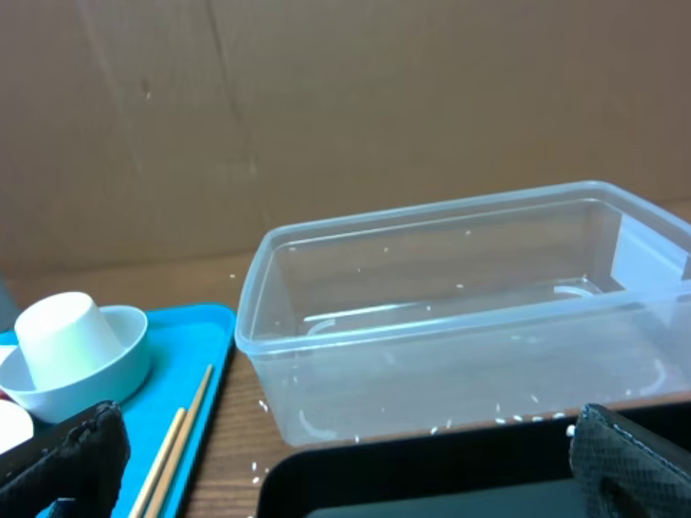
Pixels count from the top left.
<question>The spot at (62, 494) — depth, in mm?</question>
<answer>77 mm.</answer>
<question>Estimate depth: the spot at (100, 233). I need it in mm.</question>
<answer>657 mm.</answer>
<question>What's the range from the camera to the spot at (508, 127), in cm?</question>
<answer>56.2 cm.</answer>
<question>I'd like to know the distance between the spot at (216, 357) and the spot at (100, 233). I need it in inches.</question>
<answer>13.5 in.</answer>
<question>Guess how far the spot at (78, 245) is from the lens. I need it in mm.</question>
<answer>668 mm.</answer>
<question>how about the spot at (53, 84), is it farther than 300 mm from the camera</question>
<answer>Yes.</answer>
